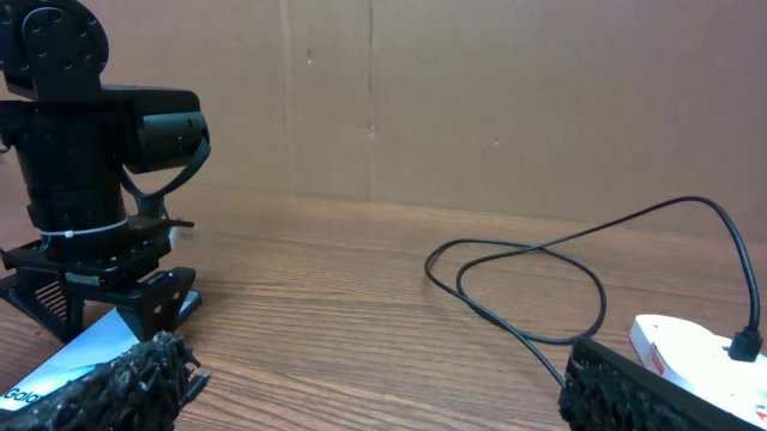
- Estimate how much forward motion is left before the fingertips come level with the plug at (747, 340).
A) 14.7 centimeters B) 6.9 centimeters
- A
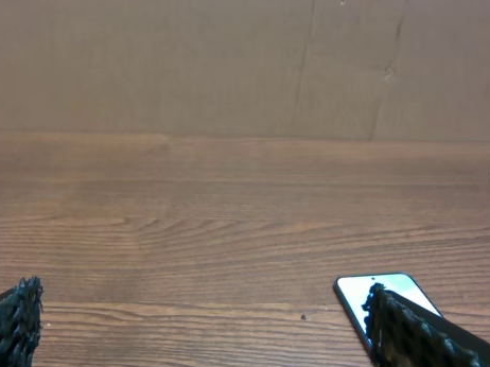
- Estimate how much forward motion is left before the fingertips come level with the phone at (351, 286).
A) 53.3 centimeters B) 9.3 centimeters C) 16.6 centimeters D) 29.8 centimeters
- C
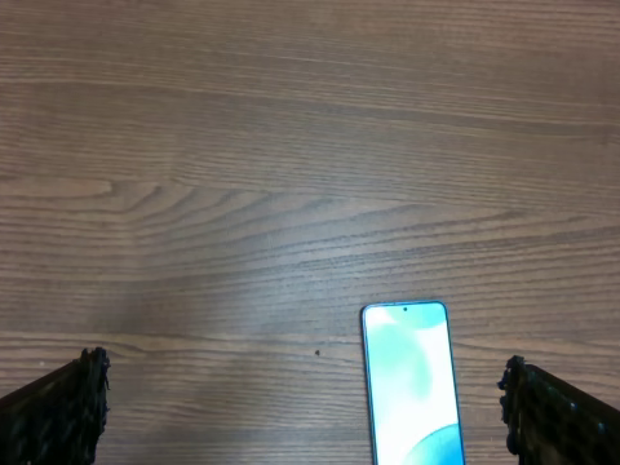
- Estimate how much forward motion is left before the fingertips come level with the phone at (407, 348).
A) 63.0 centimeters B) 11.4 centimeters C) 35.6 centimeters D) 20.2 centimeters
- D
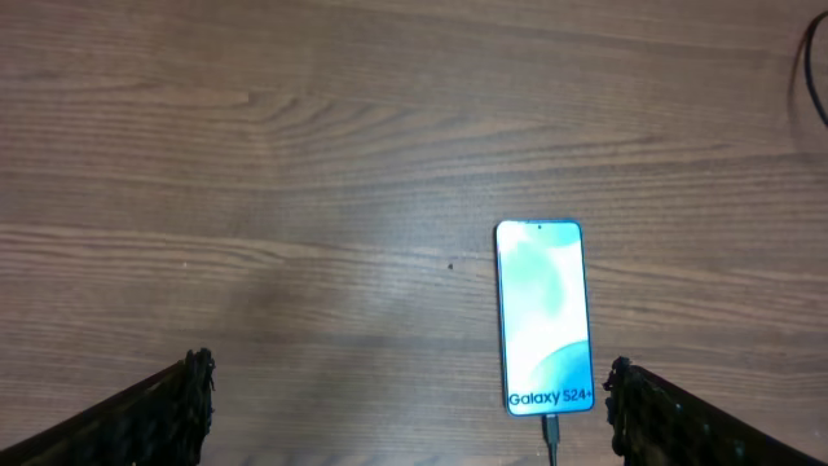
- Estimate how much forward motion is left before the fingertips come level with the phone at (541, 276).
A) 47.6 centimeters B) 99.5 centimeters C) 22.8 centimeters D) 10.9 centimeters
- C
